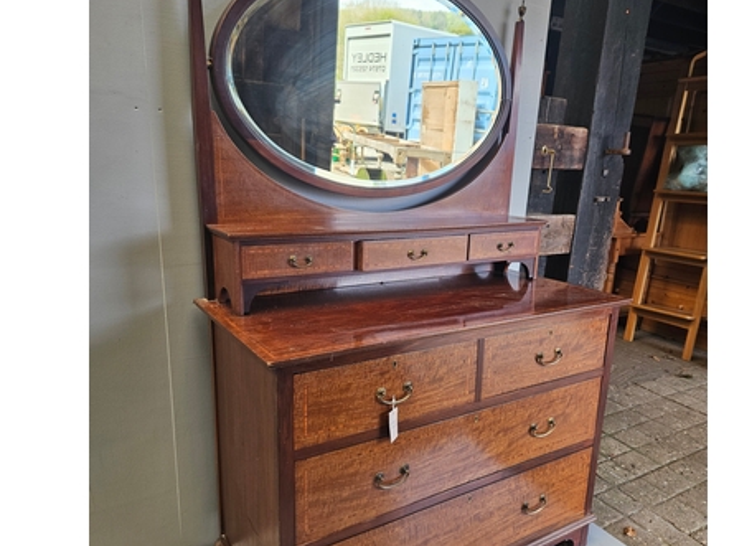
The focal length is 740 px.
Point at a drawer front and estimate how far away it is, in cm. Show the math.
Location: (437, 459)
Edge pixels: (299, 505), (596, 403)
Span in the image = sqrt((596 - 299)^2 + (505 - 403)^2) = 314 px
Physical span: about 73.0 cm
Depth = focal length * physical span / span in the image = 740 * 73.0 / 314 = 172.0 cm
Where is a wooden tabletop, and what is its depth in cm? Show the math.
Location: (391, 314)
Edge pixels: (213, 320), (629, 301)
Span in the image = sqrt((629 - 213)^2 + (320 - 301)^2) = 416 px
Physical span: about 96.6 cm
Depth = focal length * physical span / span in the image = 740 * 96.6 / 416 = 171.8 cm
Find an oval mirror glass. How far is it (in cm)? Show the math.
Location: (360, 76)
Edge pixels: (215, 43), (505, 106)
Span in the image = sqrt((505 - 215)^2 + (106 - 43)^2) = 297 px
Physical span: about 73.5 cm
Depth = focal length * physical span / span in the image = 740 * 73.5 / 297 = 183.1 cm
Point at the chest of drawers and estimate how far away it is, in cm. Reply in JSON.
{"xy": [413, 474], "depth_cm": 168.8}
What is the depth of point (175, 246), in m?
1.771
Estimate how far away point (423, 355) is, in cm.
161.7
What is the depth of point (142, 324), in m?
1.776
